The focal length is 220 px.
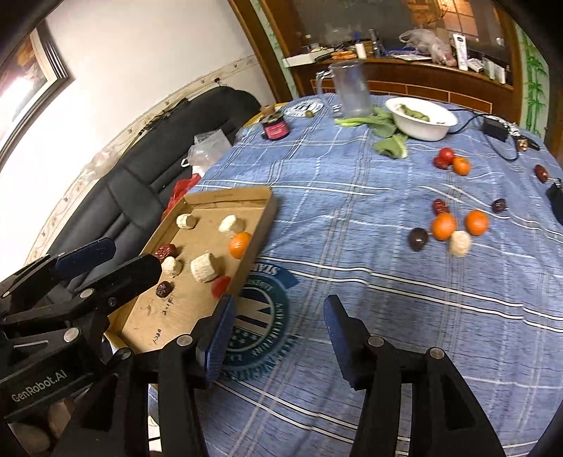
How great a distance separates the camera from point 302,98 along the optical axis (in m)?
0.64

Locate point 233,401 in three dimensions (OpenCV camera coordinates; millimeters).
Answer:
(-47, 167, 178)

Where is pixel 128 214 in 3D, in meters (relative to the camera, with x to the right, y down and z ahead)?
(-0.788, -0.145, 0.936)

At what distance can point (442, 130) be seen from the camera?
0.880 ft

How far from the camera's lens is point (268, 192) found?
0.31 metres

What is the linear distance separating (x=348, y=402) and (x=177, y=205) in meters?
0.41

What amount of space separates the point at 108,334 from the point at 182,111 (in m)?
1.26

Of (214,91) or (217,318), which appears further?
(214,91)

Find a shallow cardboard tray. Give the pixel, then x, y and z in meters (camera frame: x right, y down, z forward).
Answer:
[165, 316], at (-0.159, 0.106, 0.265)

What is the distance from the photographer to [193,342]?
7.4 centimetres

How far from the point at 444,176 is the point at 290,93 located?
4.885ft

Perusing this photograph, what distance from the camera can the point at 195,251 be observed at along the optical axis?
0.33m

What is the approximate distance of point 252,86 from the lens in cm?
132.8

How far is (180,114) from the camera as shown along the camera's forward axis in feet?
3.34

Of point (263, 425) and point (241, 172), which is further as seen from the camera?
point (241, 172)

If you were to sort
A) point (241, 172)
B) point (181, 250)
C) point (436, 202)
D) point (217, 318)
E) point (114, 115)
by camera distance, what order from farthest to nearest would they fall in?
point (114, 115), point (241, 172), point (181, 250), point (436, 202), point (217, 318)

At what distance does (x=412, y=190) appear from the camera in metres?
0.24

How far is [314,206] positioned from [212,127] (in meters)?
1.10
